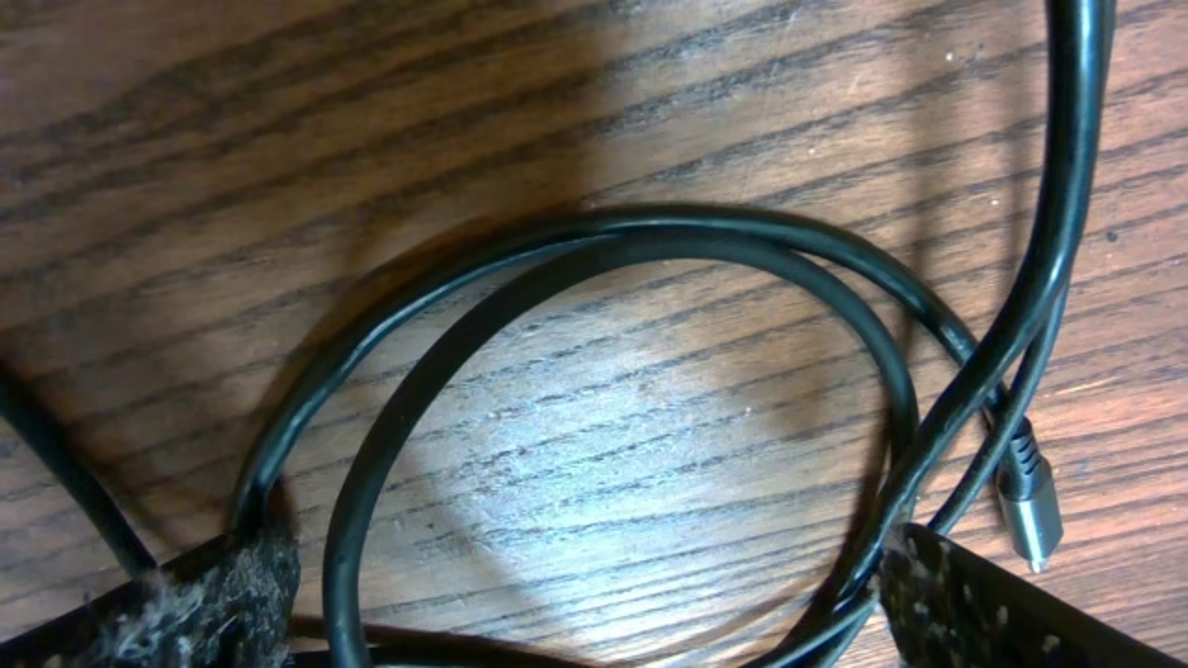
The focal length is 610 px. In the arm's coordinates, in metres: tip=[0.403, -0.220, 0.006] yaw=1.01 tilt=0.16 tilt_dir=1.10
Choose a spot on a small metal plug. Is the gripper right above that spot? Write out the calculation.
Small metal plug: at (1029, 511)
Spot straight below the gripper: (579, 495)
Gap right in the picture ≈ 0.090 m
Gap up in the picture ≈ -0.011 m
Picture right, in the arm's axes = (cos(yaw), sin(yaw)) = (cos(1.01), sin(1.01)) = (0.532, 0.847)
Picture up, in the arm's axes = (-sin(yaw), cos(yaw)) = (-0.847, 0.532)
Move = gap right × picture right + gap up × picture up = 0.090 × (0.532, 0.847) + (-0.011) × (-0.847, 0.532) = (0.057, 0.070) m
New position = tip + move = (0.403, -0.220) + (0.057, 0.070) = (0.460, -0.150) m
Length of the move = √(0.057² + 0.070²) = 0.090 m
Lined up (within 0.02 m)? 0.090 ≥ 0.02, so no
